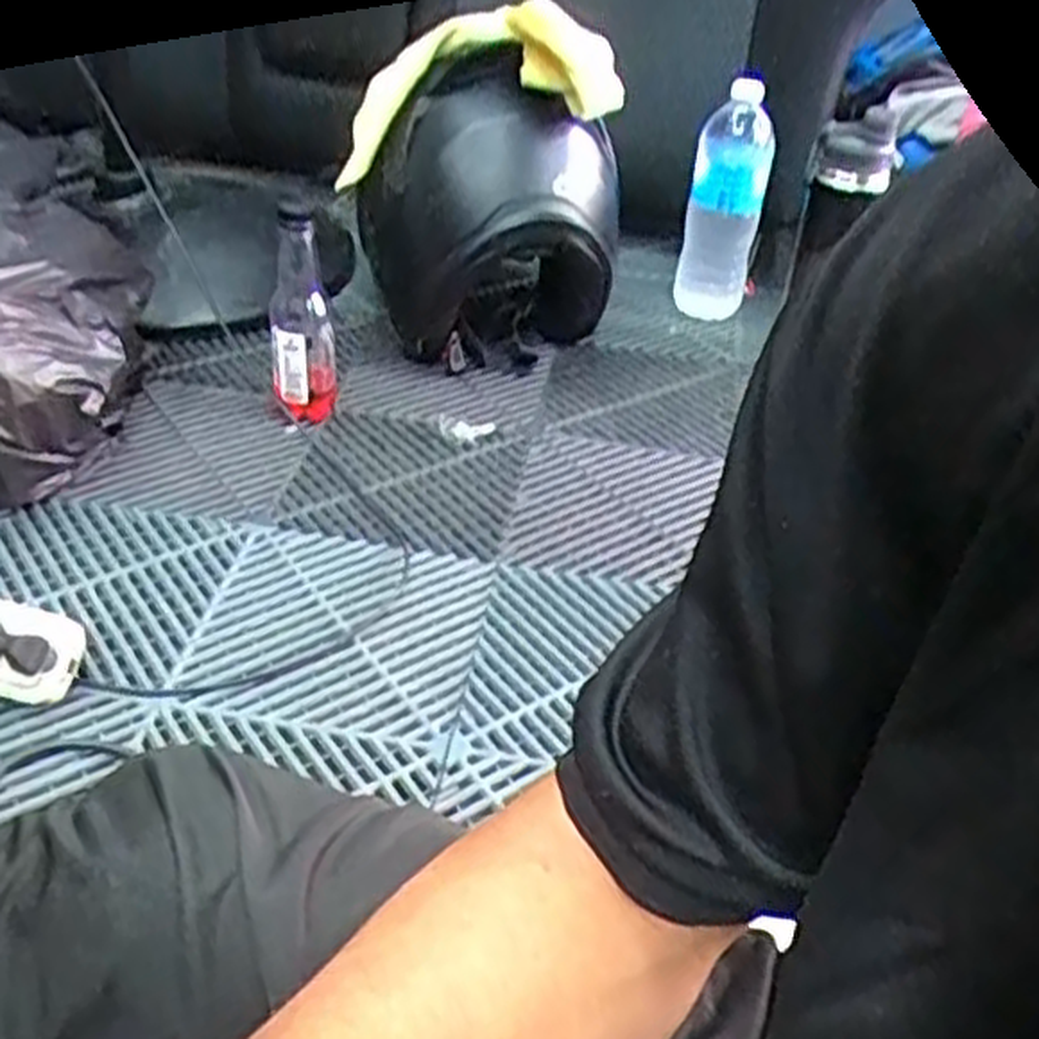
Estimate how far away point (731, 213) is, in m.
1.137
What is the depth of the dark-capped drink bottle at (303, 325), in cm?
97.0
